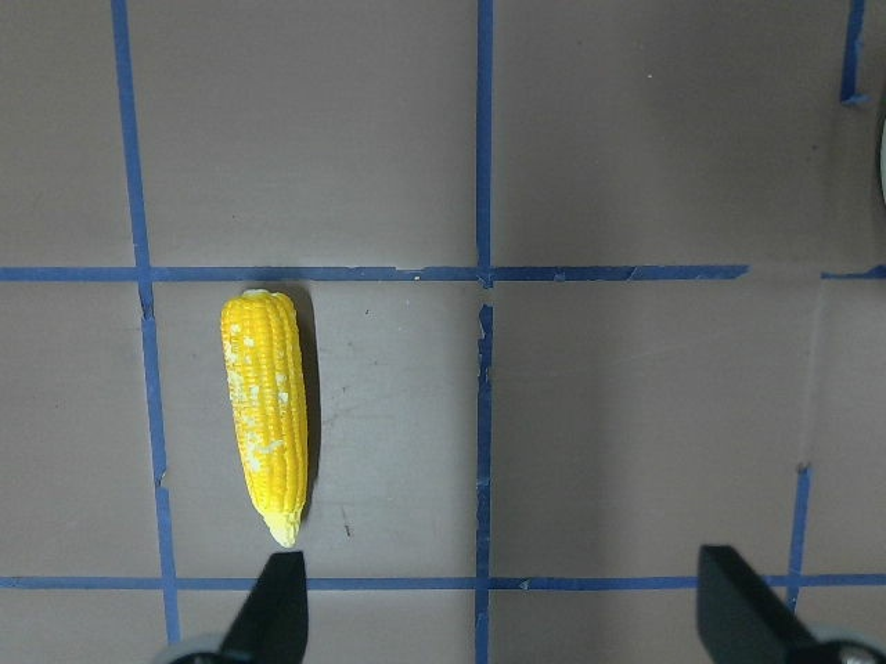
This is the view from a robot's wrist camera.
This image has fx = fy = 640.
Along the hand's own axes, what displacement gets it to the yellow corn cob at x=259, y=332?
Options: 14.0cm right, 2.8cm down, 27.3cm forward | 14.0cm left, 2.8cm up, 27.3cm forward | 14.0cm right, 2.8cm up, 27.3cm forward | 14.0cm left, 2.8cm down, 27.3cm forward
14.0cm left, 2.8cm up, 27.3cm forward

